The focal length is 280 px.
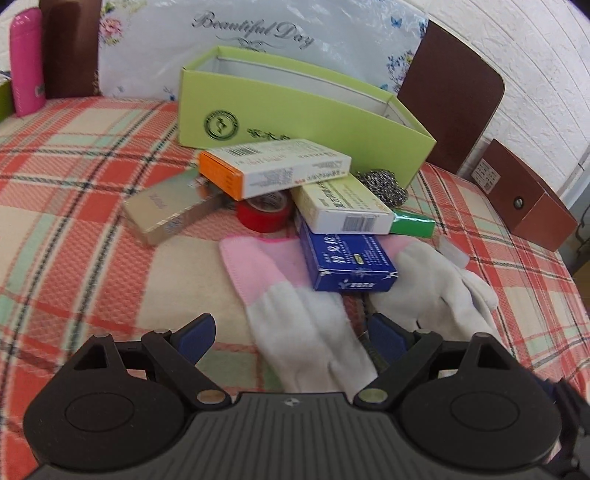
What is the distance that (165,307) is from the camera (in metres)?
0.161

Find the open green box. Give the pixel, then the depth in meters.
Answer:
(295,110), 0.242 meters

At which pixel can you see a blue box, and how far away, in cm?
(346,262), 17.3 cm

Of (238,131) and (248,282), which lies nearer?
(248,282)

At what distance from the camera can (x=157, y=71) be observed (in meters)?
0.317

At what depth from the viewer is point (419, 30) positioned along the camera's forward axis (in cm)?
28.1

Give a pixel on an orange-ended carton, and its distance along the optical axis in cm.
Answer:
(273, 168), 18.4 cm

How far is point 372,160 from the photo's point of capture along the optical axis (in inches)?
11.30

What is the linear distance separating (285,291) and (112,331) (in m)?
0.113

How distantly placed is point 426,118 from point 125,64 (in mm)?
509

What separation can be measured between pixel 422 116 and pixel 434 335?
1.447ft

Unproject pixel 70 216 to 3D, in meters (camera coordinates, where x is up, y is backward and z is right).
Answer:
(0.028, -0.176, -0.187)

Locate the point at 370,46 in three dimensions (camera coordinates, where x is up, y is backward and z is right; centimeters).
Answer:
(30.0, -31.0, 11.7)

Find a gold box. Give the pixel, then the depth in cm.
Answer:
(166,206), 18.6 cm

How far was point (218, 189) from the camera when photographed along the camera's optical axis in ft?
0.699

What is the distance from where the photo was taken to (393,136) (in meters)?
0.261

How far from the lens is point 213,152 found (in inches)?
7.86

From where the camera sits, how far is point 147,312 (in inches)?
6.12

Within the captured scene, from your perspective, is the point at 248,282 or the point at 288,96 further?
the point at 288,96

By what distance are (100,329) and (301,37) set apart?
40.8 cm

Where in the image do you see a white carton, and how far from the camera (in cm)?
(342, 206), 19.2 cm

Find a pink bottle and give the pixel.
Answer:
(26,62)
